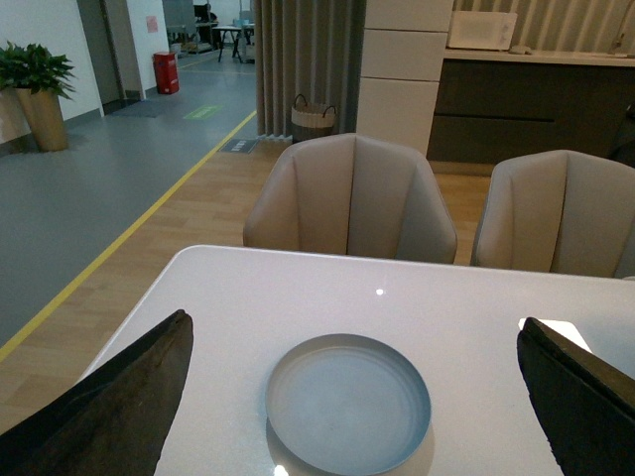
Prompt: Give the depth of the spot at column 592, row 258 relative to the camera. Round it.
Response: The depth is 0.92 meters.

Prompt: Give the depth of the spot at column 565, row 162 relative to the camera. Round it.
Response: The depth is 0.90 meters.

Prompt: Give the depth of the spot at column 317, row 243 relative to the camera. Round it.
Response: The depth is 0.98 meters.

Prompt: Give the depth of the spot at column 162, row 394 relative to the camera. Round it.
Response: The depth is 0.08 meters.

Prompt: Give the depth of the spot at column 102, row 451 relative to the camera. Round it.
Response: The depth is 0.07 meters.

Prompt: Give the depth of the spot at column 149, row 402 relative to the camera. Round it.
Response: The depth is 0.08 meters.

